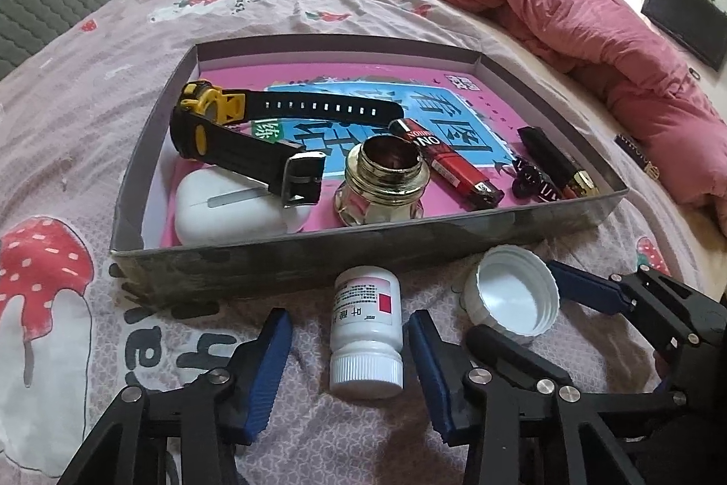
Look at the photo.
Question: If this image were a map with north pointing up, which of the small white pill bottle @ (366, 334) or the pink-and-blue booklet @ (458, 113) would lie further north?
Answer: the pink-and-blue booklet

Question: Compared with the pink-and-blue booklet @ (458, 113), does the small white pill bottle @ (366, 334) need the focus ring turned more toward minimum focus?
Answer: yes

